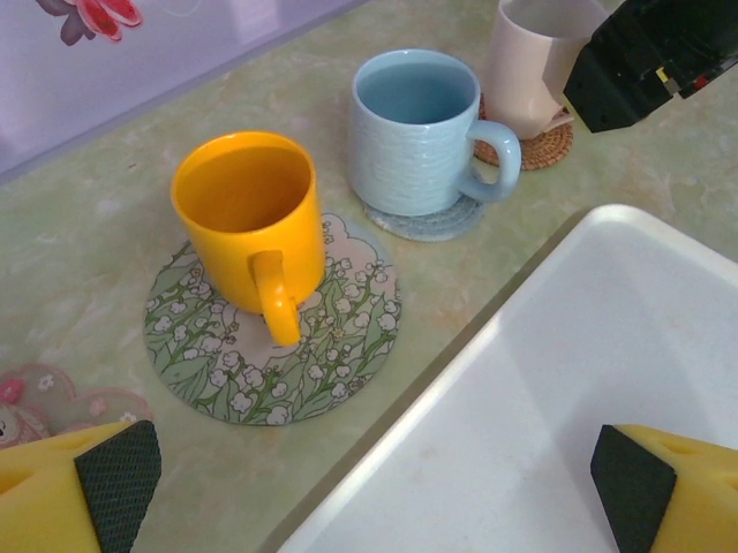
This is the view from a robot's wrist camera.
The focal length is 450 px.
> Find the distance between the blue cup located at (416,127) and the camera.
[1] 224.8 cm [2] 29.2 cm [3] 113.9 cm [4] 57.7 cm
[2]
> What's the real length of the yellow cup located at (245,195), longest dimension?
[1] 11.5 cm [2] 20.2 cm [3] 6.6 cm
[1]
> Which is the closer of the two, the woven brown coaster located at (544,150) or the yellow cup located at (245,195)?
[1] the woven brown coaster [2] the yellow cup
[2]
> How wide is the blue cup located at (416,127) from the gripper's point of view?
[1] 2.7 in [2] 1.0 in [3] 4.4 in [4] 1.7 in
[3]
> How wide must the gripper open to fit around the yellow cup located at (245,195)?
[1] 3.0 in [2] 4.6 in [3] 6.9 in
[1]
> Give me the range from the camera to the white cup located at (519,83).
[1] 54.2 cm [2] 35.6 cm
[2]
